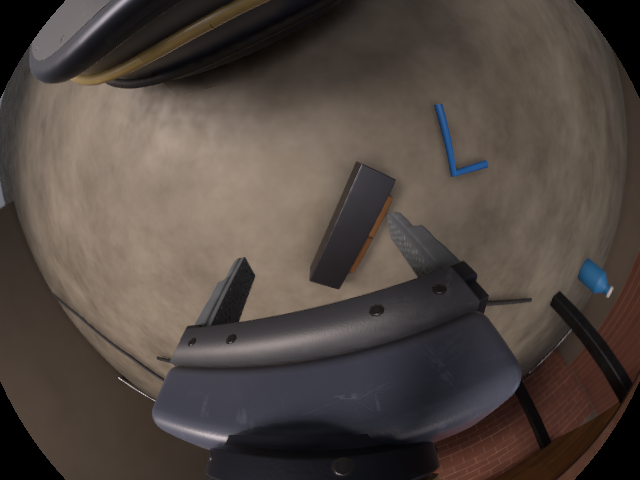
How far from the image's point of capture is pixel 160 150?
298mm

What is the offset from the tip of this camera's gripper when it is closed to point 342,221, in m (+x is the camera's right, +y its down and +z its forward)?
(0.037, -0.034, 0.169)

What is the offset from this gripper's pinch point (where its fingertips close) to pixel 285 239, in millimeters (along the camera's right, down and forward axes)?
(-61, -6, 231)

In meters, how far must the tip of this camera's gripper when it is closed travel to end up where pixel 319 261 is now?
0.202

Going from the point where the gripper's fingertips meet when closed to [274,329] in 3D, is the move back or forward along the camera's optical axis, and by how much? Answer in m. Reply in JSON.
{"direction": "back", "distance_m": 0.092}

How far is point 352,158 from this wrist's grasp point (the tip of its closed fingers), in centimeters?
22.5

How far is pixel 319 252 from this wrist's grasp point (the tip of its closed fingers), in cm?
21.4

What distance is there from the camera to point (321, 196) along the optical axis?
0.352 m

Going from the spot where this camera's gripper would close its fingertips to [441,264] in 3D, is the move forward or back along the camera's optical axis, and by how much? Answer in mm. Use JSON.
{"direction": "back", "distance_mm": 75}

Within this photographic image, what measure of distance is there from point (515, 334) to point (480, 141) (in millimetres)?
964

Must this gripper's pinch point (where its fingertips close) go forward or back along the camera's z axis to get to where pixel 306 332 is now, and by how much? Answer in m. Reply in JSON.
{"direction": "back", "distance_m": 0.097}

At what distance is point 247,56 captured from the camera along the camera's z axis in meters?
0.238

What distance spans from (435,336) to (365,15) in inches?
17.17

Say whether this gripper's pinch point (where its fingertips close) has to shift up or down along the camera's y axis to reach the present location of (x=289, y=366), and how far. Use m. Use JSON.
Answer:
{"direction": "down", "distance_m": 0.028}

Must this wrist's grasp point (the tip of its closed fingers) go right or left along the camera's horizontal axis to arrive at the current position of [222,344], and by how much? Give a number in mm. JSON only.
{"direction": "left", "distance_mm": 32}

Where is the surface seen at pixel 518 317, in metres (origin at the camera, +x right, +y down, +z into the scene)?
(0.839, 0.328, 0.565)

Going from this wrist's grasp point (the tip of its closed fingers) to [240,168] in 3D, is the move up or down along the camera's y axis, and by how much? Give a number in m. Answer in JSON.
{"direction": "up", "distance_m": 0.127}

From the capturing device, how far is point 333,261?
356mm

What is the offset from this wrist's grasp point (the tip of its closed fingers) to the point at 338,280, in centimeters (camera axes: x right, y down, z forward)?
(3.6, 6.7, 21.9)

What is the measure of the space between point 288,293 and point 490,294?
23.23 inches
